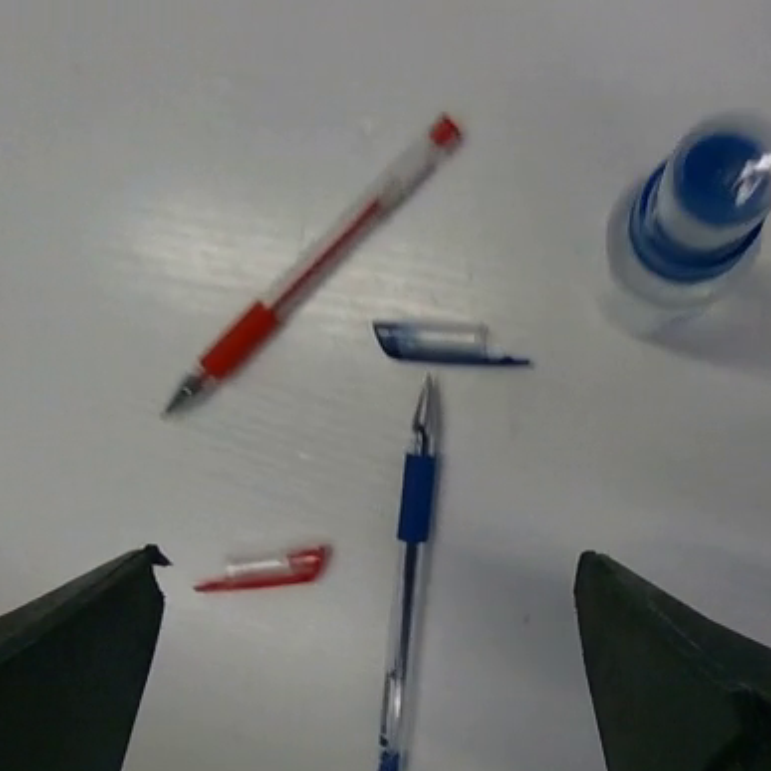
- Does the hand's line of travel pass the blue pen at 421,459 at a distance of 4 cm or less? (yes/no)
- No
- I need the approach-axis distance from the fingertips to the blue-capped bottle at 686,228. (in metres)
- Around 0.03 m forward.
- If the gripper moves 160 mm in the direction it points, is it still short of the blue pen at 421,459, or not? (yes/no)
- No
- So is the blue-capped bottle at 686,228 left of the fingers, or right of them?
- right
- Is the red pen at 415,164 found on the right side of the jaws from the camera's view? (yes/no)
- Yes
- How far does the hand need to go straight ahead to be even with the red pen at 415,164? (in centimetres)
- That'd be 16 cm.
